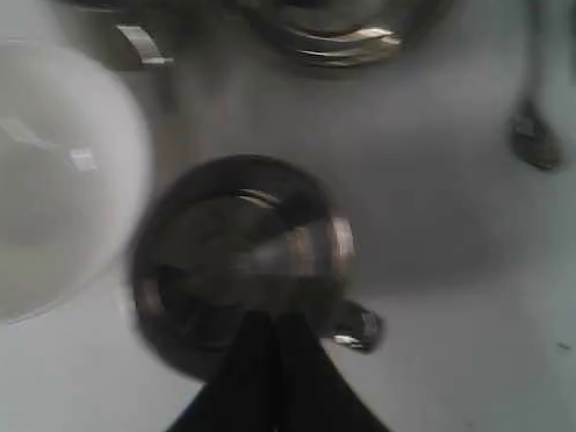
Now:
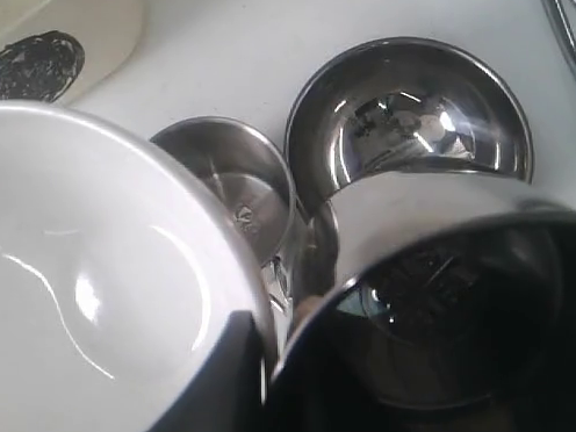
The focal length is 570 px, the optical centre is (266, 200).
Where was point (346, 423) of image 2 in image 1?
on the gripper
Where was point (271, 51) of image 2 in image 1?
out of view
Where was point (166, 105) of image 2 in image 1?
out of view
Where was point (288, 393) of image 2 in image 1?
on the gripper
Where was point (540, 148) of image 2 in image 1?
[462, 13]
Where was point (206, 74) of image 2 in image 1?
out of view
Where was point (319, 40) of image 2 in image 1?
out of view
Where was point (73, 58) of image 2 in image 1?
out of view
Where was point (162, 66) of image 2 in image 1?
out of view
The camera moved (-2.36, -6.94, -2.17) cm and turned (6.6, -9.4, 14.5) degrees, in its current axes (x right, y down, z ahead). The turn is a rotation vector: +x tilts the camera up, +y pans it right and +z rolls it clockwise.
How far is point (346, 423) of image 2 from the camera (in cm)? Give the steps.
In image 1: it moves with the camera, so can't triangulate
Depth by eye ≈ 7.6 cm
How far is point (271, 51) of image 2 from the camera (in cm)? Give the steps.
In image 1: out of view, so can't triangulate
Depth by eye ≈ 37.9 cm
